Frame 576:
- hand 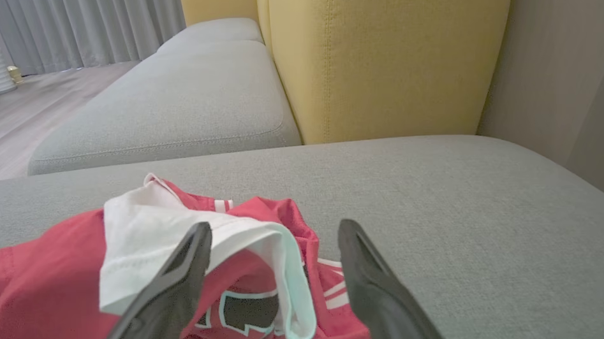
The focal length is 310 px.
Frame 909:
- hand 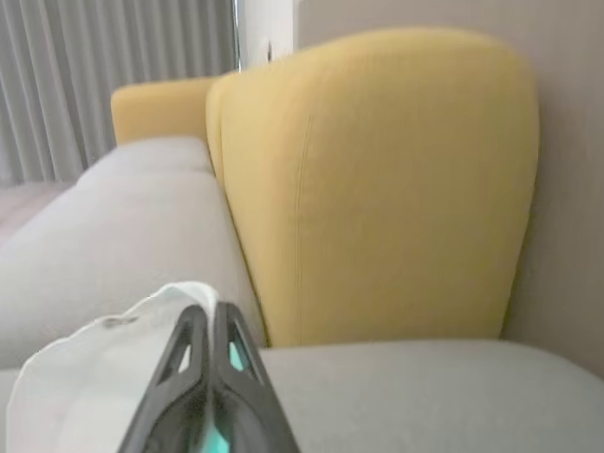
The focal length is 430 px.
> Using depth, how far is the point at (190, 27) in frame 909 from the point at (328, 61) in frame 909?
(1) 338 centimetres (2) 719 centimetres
(1)
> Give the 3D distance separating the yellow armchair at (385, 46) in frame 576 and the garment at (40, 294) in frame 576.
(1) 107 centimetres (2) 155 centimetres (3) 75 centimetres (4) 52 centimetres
(4)
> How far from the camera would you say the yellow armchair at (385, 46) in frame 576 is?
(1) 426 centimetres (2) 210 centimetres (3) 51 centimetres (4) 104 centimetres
(3)
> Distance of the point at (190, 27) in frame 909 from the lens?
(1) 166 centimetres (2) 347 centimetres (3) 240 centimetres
(2)
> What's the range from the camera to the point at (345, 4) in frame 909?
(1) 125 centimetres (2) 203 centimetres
(1)
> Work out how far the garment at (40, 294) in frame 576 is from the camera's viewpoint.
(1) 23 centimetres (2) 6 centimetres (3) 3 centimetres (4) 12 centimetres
(4)
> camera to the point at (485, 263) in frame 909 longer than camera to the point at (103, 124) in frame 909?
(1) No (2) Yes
(1)
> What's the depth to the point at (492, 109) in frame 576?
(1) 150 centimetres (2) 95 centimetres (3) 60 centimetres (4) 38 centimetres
(3)
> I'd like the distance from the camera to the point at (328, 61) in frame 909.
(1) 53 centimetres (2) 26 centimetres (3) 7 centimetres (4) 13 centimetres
(1)
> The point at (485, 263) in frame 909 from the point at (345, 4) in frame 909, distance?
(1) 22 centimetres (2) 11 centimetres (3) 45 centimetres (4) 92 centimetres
(4)
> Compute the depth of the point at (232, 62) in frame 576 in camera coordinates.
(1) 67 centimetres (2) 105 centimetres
(2)
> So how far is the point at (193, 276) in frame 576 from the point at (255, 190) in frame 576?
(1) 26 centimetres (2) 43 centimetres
(1)
